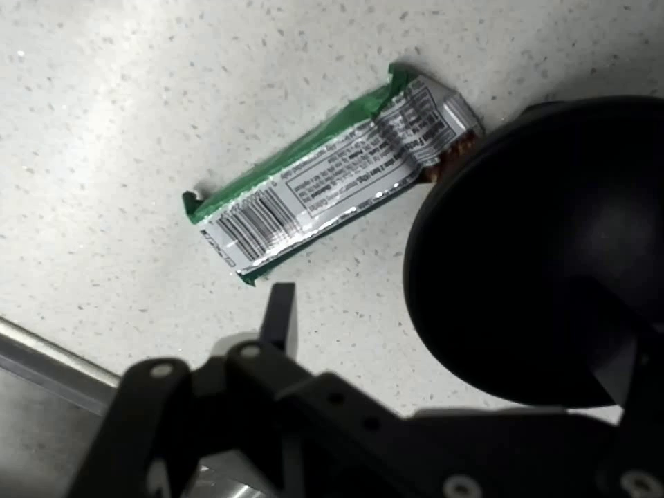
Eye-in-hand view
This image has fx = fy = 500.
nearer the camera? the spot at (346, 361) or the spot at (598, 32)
The spot at (598, 32).
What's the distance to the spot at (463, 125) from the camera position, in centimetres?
Roughly 20.1 centimetres.
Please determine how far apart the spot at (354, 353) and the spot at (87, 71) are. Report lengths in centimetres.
Roughly 19.0 centimetres.
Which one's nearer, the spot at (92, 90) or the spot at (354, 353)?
The spot at (92, 90).
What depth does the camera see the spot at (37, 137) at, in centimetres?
Roughly 23.5 centimetres.
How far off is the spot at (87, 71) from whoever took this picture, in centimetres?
Roughly 21.6 centimetres.
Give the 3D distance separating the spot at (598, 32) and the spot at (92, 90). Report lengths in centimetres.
Roughly 20.6 centimetres.
